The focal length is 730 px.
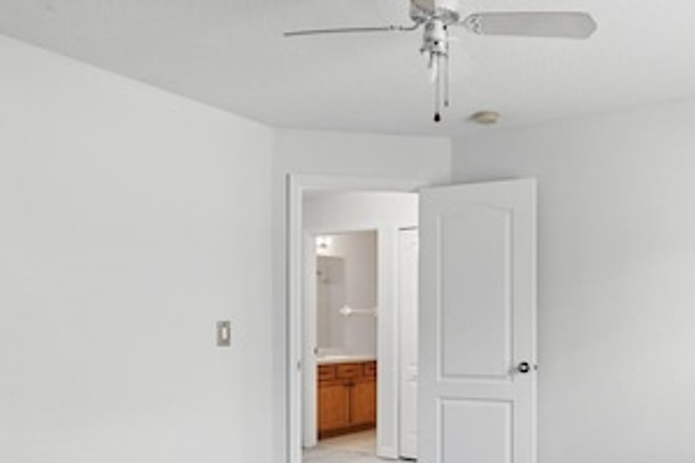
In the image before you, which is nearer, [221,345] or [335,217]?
[221,345]

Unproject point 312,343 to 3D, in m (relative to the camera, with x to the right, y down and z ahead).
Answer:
(-0.35, 1.19, 7.67)

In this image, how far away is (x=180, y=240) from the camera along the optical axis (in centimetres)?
407

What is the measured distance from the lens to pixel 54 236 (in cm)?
352

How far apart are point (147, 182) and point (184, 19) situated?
1.06 m

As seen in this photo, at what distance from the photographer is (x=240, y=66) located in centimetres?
364

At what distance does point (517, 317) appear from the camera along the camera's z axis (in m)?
4.23

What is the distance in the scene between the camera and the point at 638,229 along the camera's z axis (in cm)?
392

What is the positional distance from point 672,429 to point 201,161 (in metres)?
2.97

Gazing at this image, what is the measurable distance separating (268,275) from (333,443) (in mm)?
3326

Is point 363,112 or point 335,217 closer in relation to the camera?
point 363,112

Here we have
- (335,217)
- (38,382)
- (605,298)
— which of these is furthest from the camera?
(335,217)

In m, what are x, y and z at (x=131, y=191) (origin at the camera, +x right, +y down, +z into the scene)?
(-1.06, -0.18, 3.87)

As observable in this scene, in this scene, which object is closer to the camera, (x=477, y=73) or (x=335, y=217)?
(x=477, y=73)

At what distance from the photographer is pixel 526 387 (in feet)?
13.6

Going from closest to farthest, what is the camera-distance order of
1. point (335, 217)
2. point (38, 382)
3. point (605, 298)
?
point (38, 382), point (605, 298), point (335, 217)

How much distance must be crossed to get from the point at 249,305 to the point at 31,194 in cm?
139

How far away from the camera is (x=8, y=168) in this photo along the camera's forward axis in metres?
3.39

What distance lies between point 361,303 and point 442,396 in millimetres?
4305

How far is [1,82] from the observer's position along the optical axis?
3.39 metres

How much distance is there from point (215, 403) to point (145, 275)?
0.84m

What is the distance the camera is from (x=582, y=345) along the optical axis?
4.04 m

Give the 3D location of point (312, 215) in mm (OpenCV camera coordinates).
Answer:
(-308, -129, 7136)
